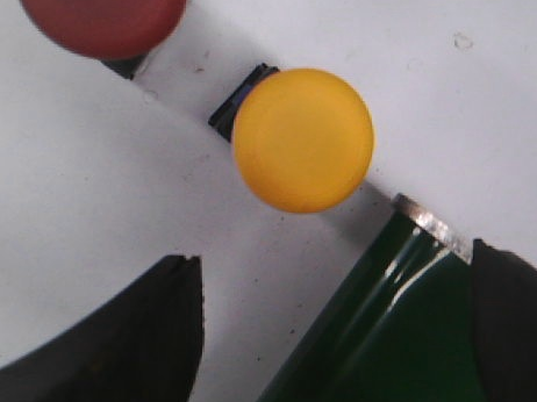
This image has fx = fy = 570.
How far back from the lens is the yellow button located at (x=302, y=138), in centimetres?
approximately 15 cm
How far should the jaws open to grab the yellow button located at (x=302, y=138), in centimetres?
approximately 4 cm
